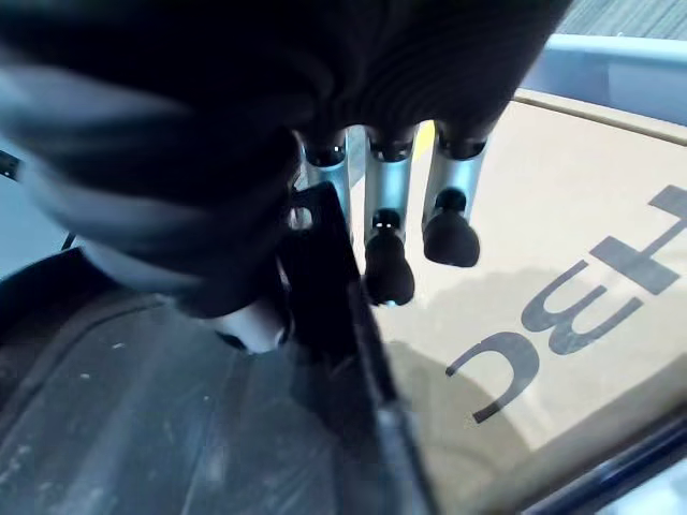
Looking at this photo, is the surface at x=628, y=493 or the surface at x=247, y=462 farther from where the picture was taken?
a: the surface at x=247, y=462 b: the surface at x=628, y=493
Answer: b
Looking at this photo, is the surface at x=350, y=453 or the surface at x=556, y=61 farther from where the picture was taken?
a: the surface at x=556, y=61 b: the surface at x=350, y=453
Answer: a
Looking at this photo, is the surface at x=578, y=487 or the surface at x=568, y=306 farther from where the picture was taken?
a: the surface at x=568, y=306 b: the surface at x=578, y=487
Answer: a
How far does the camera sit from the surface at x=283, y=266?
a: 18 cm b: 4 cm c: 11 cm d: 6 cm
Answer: c
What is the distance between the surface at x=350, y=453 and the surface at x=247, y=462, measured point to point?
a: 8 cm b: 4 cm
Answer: b
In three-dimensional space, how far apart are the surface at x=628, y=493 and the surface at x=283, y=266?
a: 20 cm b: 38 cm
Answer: a
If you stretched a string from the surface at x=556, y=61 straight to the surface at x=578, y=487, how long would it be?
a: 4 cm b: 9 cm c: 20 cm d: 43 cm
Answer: d
